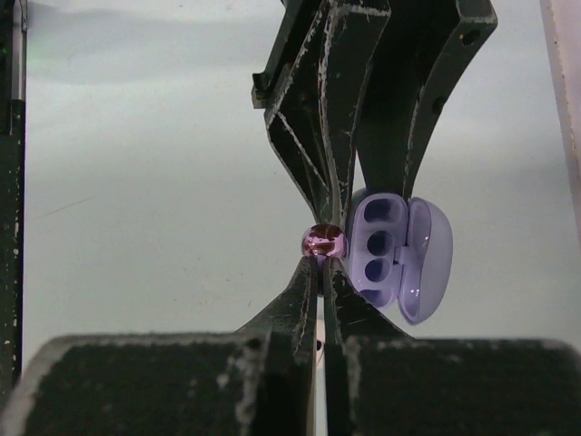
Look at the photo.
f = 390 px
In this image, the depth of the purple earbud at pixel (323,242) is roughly 5.9 in.
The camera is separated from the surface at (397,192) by 7.5 in.
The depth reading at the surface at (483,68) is 21.1 in.
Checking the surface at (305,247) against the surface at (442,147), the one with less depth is the surface at (305,247).
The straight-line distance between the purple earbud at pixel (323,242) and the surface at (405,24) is 3.6 in.
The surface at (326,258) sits 5.4 in from the camera.
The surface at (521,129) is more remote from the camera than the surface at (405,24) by 14.8 in.
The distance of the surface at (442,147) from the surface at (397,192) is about 14.4 in.
